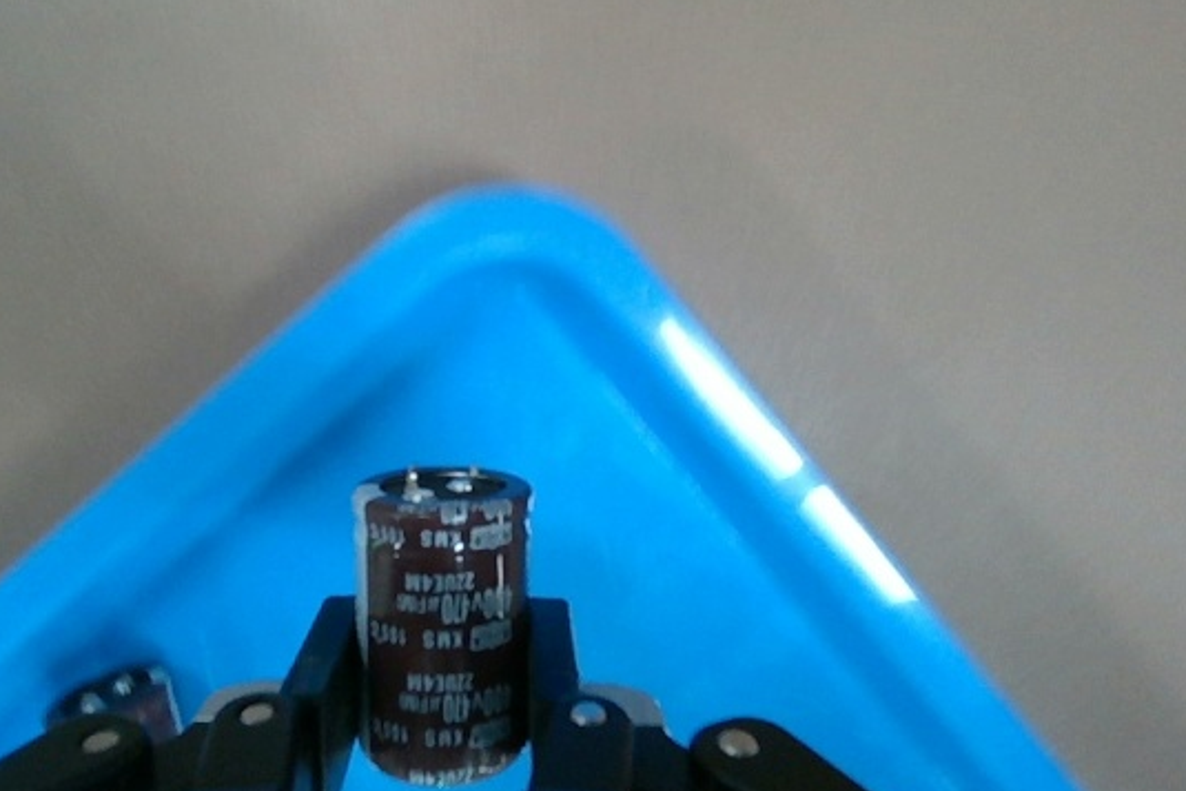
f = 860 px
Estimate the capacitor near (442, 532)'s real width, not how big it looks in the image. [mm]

28 millimeters.

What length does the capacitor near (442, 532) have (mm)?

51 millimeters.

